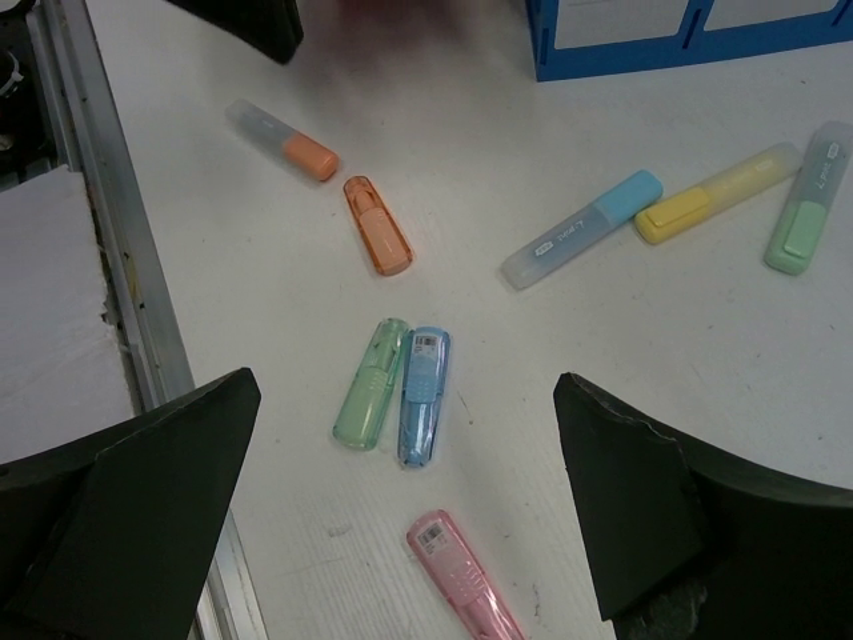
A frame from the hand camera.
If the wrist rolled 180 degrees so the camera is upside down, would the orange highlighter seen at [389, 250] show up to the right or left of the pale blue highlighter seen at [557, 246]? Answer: Right.
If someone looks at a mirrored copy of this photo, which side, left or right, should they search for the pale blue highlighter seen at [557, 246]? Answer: Left.
